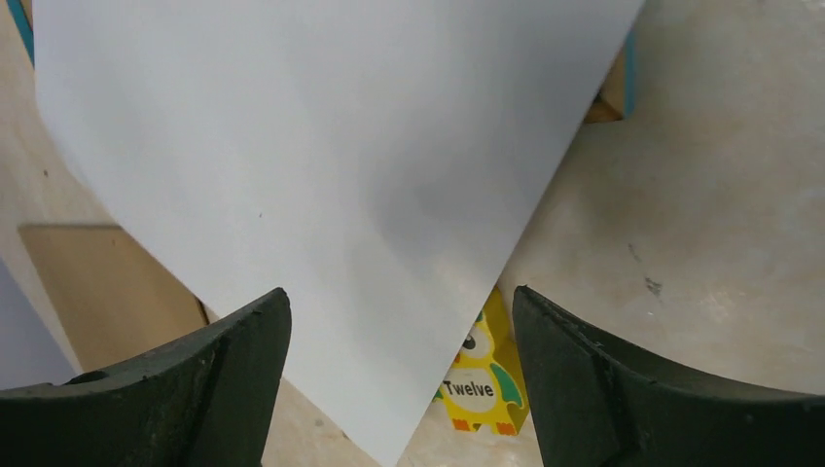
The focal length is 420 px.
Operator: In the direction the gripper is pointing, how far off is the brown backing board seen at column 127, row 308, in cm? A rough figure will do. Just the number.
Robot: 15
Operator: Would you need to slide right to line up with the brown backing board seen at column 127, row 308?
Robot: No
